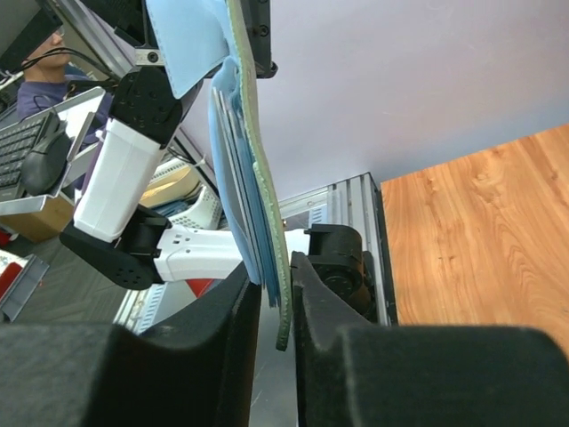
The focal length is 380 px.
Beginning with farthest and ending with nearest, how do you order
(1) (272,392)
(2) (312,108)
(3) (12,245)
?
1. (3) (12,245)
2. (2) (312,108)
3. (1) (272,392)

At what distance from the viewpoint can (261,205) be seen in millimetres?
106

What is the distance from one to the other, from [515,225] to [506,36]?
290 millimetres

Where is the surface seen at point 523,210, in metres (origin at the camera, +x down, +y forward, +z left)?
(-0.004, 0.535, -0.341)

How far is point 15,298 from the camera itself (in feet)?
9.751

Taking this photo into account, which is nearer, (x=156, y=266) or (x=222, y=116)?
(x=222, y=116)

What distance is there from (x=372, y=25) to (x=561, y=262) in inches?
16.61

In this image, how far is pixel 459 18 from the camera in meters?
0.559

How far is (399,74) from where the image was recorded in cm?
62.5

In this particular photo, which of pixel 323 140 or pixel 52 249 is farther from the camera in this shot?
pixel 52 249

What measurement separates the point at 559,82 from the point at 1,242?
4756 mm

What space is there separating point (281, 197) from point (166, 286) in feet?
1.020

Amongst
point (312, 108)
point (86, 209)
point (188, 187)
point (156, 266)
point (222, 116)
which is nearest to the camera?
point (222, 116)

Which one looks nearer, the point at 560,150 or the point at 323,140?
the point at 560,150

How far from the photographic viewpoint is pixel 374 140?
71.4 cm

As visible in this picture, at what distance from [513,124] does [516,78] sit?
8.3cm

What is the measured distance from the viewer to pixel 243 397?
0.091 m

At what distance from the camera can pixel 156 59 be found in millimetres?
307

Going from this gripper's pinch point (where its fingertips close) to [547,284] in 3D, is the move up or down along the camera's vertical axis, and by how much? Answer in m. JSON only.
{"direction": "down", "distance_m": 0.066}

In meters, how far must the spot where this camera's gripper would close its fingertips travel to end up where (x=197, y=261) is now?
0.347

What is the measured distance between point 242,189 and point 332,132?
633 mm

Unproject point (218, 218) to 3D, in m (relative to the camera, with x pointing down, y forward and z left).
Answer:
(0.011, 0.868, 0.149)

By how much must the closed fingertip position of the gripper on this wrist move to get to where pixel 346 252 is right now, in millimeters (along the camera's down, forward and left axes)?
(28, 308, -77)

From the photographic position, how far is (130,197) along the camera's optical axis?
0.419 metres

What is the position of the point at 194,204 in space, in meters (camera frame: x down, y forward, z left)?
(-0.021, 0.870, 0.204)

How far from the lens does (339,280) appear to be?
0.449 m

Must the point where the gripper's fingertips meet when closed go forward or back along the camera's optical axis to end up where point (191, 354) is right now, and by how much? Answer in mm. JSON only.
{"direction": "back", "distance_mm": 101}
